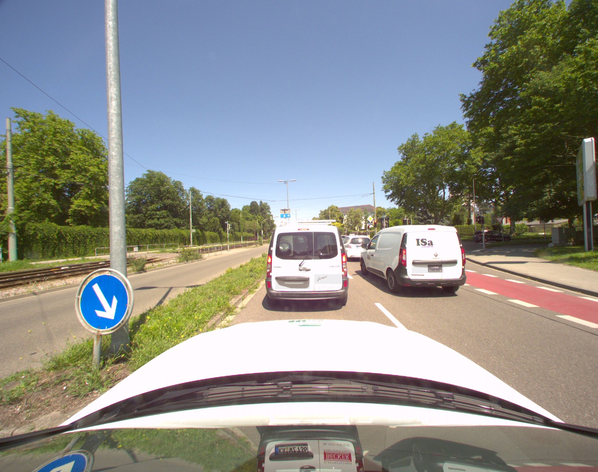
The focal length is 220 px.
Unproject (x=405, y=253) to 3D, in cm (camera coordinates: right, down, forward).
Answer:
(251, 46, 547)

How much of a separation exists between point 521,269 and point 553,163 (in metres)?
13.1

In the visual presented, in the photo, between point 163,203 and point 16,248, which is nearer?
point 16,248

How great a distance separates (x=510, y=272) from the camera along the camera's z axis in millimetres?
8454

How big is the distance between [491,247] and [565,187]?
23.4ft

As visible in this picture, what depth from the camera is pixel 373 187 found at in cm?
4033

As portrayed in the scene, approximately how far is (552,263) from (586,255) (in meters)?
1.81

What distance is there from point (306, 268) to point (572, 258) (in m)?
13.1

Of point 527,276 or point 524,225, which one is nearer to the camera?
point 527,276

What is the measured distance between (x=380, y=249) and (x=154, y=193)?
47.4m

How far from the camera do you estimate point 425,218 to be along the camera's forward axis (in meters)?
56.4

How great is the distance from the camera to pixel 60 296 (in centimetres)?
658

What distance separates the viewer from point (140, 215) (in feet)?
142

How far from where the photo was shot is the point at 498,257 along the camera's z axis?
12.5 m

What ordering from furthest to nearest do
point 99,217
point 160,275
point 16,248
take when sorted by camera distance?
1. point 99,217
2. point 16,248
3. point 160,275

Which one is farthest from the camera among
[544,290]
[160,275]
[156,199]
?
[156,199]

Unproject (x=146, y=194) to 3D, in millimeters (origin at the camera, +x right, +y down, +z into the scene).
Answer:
(-29820, -7583, 42458)

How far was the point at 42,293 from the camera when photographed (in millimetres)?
6959

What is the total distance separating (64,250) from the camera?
20120 mm

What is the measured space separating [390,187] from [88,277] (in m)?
40.7

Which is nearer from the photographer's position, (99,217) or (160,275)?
(160,275)

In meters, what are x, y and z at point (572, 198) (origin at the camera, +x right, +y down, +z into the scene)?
(19.15, -2.58, 15.94)

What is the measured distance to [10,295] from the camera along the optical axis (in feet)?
21.5
